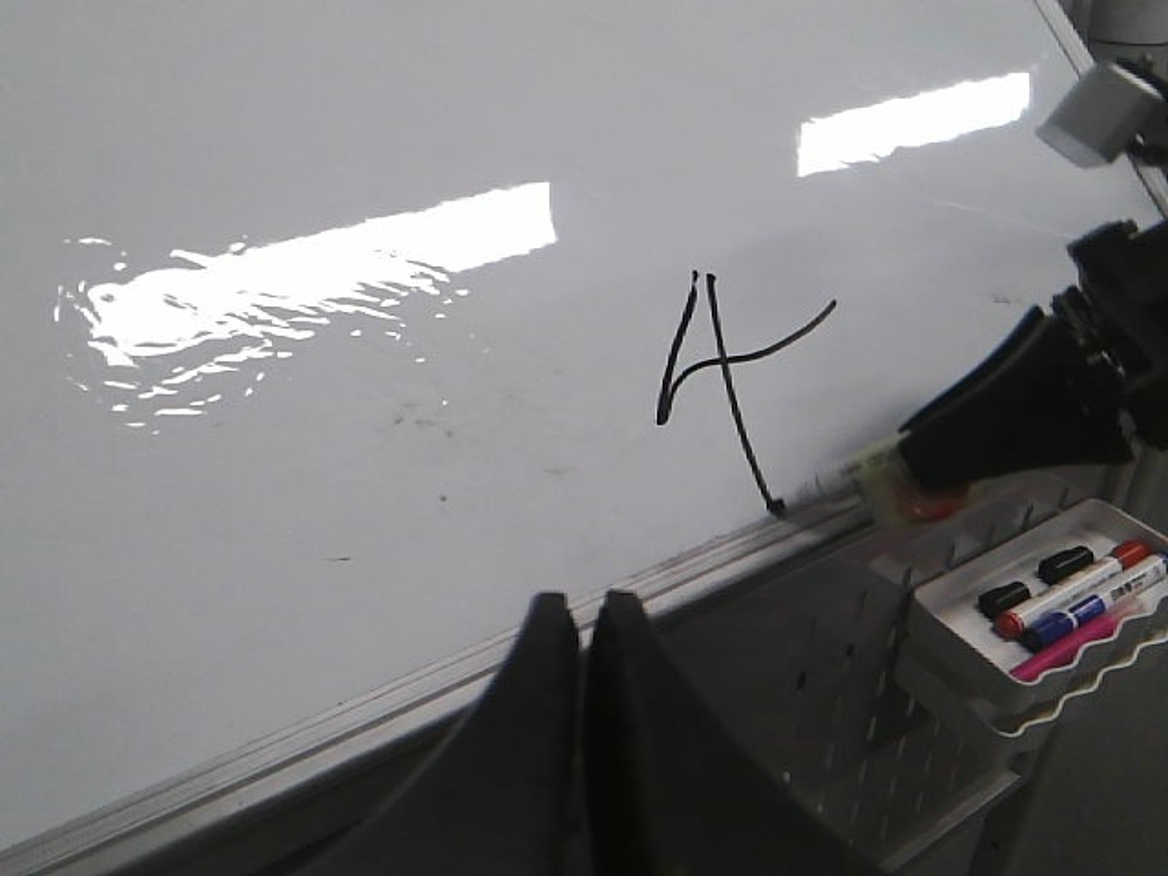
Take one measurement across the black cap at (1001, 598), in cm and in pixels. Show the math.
Real size ≈ 3.4 cm
Edge pixels: (980, 611), (1024, 585)
Size in the image = sqrt((1024 - 980)^2 + (611 - 585)^2) = 51 px
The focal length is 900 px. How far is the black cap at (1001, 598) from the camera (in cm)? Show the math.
Distance = focal length * real size / size in the image = 900 * 3.4 / 51 = 60.0 cm
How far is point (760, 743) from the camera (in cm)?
53.3
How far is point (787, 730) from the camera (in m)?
0.545
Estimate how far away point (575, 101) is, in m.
0.414
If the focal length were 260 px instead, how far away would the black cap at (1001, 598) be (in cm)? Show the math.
Distance = focal length * real size / size in the image = 260 * 3.4 / 51 = 17.3 cm
